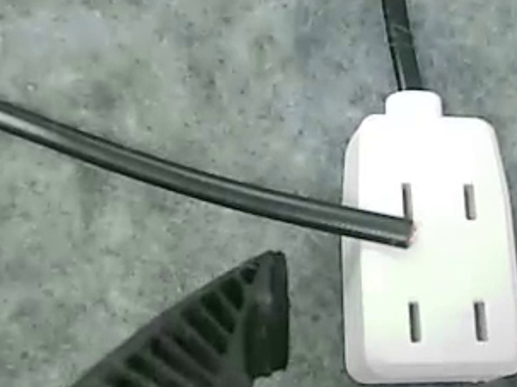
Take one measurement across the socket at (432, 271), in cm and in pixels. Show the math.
Actual span ≈ 5.6 cm
Endpoints: (426, 92), (436, 381)
Span in pixels = √((436 − 426)² + (381 − 92)²) = 289 px
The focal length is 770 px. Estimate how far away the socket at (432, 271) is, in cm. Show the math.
Distance = focal length × actual span ÷ span in pixels = 770 × 5.6 ÷ 289 = 14.9 cm
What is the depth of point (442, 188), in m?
0.143
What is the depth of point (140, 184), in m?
0.150
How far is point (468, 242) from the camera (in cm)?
14.1
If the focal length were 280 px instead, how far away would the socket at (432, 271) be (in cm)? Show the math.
Distance = focal length × actual span ÷ span in pixels = 280 × 5.6 ÷ 289 = 5.4 cm
